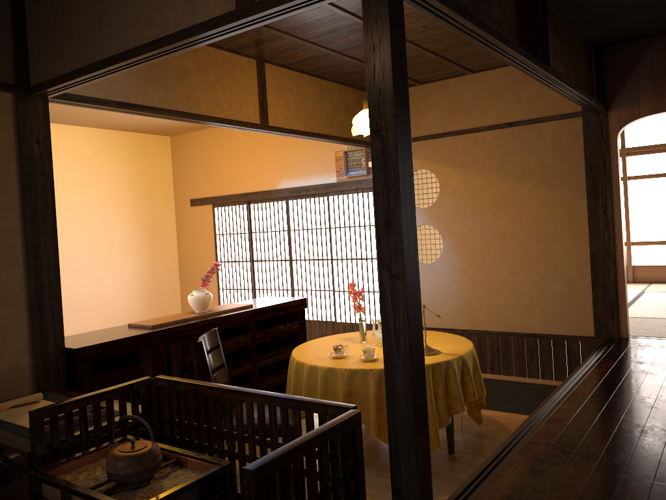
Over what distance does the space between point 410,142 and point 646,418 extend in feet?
7.38

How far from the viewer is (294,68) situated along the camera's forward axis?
524cm

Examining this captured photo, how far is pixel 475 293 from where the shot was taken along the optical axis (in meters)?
5.89

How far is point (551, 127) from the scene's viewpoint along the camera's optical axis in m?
5.39

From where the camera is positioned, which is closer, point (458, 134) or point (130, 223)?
point (458, 134)

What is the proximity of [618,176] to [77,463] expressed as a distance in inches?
186

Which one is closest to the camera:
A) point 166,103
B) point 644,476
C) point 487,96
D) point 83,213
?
point 644,476

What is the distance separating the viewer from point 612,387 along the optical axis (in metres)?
3.73

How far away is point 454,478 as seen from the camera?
354 cm

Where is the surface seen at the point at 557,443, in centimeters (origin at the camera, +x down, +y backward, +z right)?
(105, -288, 112)

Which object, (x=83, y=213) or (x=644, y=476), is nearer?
(x=644, y=476)

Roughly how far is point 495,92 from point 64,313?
5626mm

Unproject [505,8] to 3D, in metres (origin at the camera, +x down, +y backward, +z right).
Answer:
(-1.26, -3.23, 0.96)

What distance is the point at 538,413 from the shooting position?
3.34m

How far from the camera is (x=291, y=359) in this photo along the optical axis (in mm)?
4154

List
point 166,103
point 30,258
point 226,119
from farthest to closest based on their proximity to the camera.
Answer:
point 226,119, point 166,103, point 30,258

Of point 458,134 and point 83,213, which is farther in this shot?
point 83,213

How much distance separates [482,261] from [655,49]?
2395 mm

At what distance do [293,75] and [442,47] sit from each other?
136 centimetres

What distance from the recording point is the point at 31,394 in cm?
297

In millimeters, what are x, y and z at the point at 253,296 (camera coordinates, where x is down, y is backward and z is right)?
(845, -7713, -1066)

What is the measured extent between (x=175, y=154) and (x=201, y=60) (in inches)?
169

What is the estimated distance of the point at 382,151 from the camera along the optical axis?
197 centimetres
